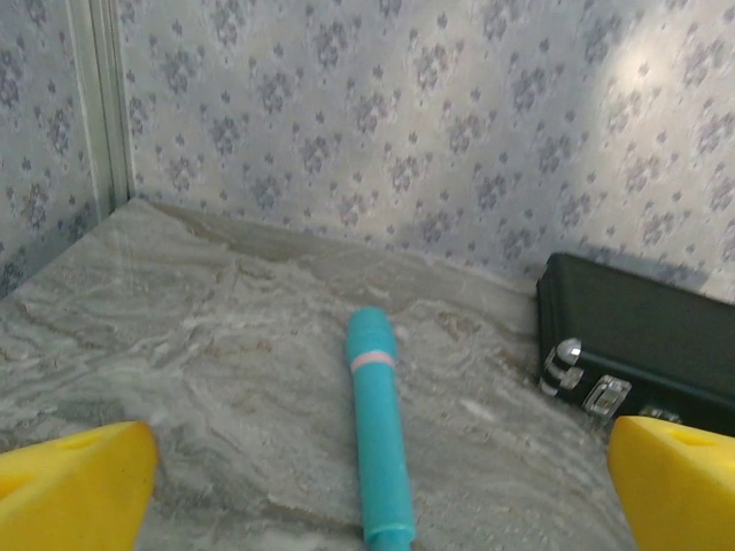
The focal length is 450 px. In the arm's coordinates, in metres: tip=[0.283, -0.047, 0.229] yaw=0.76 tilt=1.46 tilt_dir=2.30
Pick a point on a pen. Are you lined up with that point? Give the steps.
Pen: pixel (379, 459)
Where the gripper would land if lowered vertically: below the image
Gap right in the image ≈ 0.042 m
Gap up in the image ≈ 0.133 m
Image right, in the arm's axes = (cos(yaw), sin(yaw)) = (cos(0.76), sin(0.76)) = (0.725, 0.689)
Image up, in the arm's axes = (-sin(yaw), cos(yaw)) = (-0.689, 0.725)
Move = gap right · image right + gap up · image up = 0.042 · (0.725, 0.689) + 0.133 · (-0.689, 0.725) = (-0.061, 0.125) m
Goal = tip + move = (0.283, -0.047) + (-0.061, 0.125) = (0.222, 0.078) m
Length of the move = √((-0.061)² + 0.125²) = 0.139 m
Lined up (within 0.02 m)? 0.139 ≥ 0.02, so no
